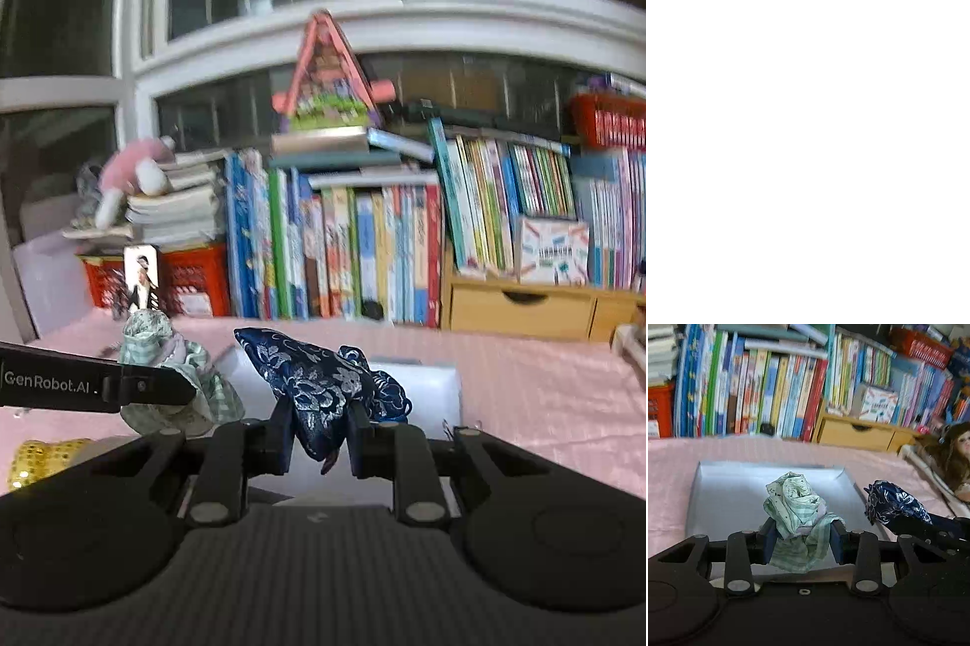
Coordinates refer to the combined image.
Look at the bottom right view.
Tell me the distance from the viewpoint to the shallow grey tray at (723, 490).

36.3 centimeters.

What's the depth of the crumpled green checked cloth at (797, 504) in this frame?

13.6 centimeters.

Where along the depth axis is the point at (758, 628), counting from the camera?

4.6 centimeters.

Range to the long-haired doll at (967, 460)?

47.3 centimeters.

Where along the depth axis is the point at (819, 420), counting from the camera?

55.0 centimeters.

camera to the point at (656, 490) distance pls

31.6 centimeters.

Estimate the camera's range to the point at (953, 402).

62.9 centimeters.

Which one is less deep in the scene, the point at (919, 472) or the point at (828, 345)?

The point at (828, 345).

